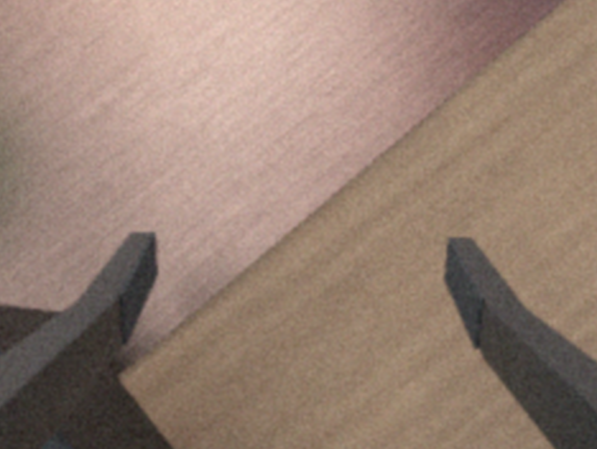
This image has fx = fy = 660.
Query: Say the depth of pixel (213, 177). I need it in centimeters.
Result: 18.4 centimetres.
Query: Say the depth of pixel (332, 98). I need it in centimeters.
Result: 18.6 centimetres.
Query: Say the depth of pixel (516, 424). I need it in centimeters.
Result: 16.8 centimetres.
